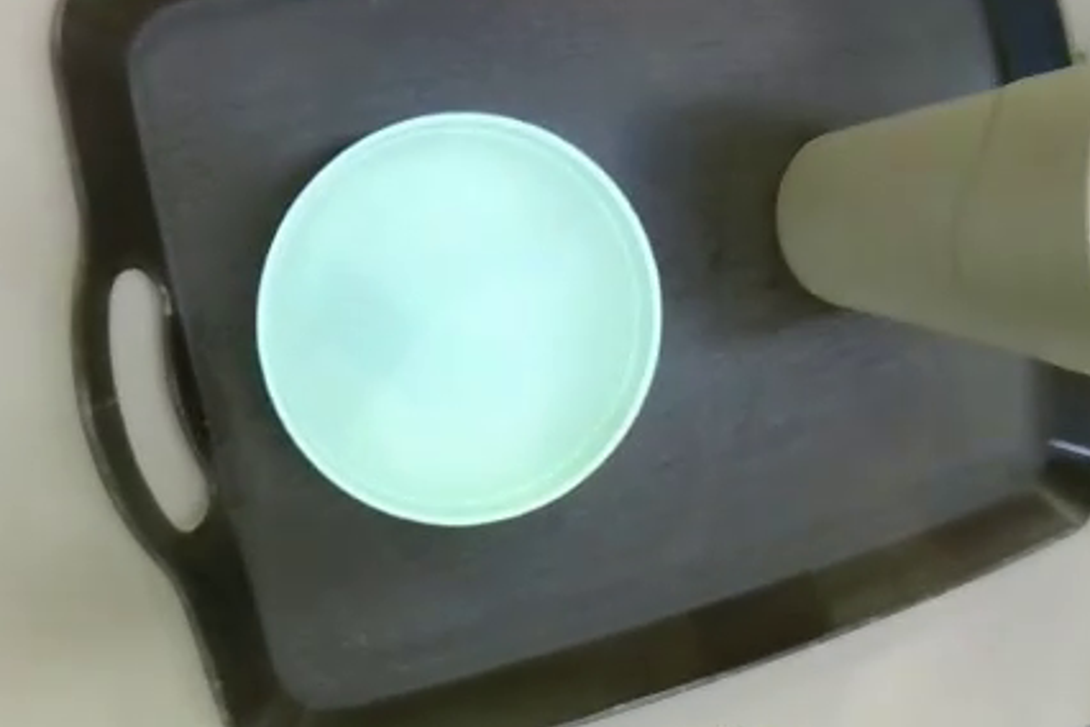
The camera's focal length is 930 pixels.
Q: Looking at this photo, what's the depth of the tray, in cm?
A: 36.7cm
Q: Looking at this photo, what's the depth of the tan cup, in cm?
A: 17.9cm
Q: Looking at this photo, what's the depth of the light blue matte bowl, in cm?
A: 28.9cm
